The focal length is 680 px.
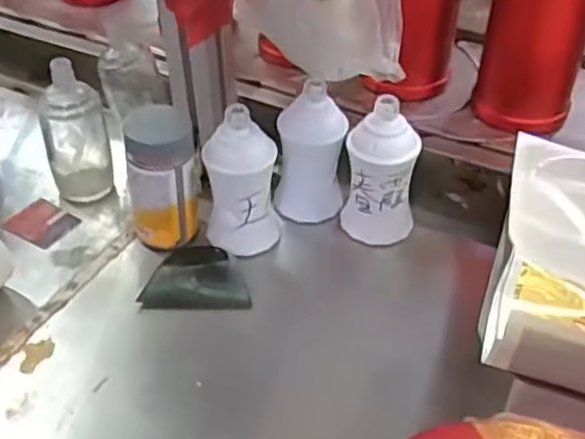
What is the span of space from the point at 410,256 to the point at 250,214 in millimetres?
137

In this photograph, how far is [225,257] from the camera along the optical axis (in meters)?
0.54

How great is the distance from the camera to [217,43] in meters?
0.54

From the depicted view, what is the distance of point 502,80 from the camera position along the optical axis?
0.62 meters

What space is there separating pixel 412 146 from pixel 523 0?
6.74 inches

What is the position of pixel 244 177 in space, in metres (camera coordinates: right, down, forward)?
(-0.036, -0.032, 0.514)

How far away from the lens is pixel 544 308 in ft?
1.40

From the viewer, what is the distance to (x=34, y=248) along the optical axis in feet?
1.83

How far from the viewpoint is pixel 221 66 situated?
0.56 metres

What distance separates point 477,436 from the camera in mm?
241

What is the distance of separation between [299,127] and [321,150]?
1.08 inches

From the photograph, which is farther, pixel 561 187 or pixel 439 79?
pixel 439 79

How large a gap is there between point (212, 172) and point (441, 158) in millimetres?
208

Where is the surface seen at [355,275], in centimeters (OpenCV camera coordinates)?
(5.3, 4.7, 57.3)

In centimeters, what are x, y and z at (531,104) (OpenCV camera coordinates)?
(21.7, -10.4, 62.1)

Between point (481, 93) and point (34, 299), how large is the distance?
0.43m

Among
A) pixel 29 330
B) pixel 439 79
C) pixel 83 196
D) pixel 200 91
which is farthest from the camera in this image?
pixel 439 79

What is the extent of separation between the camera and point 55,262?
0.55m

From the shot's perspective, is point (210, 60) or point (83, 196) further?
point (83, 196)

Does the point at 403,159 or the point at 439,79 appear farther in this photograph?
the point at 439,79

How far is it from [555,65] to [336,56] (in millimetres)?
228

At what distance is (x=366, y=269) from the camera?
57.1cm

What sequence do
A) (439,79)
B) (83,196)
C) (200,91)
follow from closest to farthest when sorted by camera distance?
(200,91) → (83,196) → (439,79)
